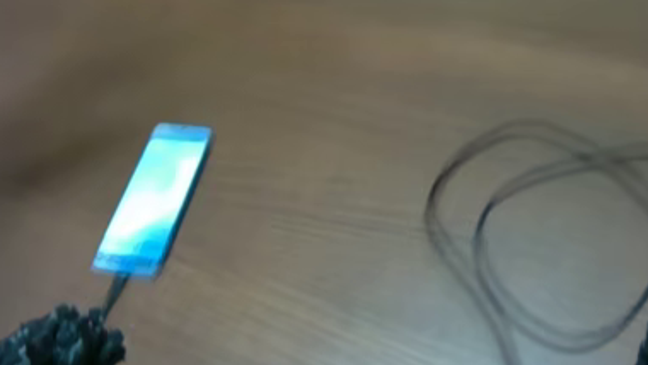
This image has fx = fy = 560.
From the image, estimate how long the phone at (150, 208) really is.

Around 17.8 cm

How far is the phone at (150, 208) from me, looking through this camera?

Around 58.8 cm

